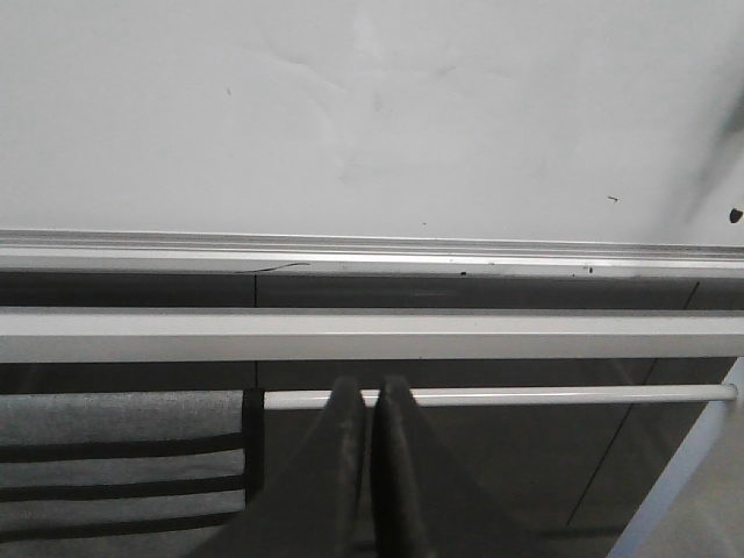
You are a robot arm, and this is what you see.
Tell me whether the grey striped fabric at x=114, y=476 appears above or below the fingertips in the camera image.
In the camera image, the grey striped fabric at x=114, y=476 is below the fingertips.
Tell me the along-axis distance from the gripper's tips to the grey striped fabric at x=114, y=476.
Around 170 millimetres forward.
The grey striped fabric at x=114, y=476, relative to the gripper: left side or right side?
Hmm, left.
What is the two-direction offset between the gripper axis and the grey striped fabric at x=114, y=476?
Move 145 millimetres left and 161 millimetres down.
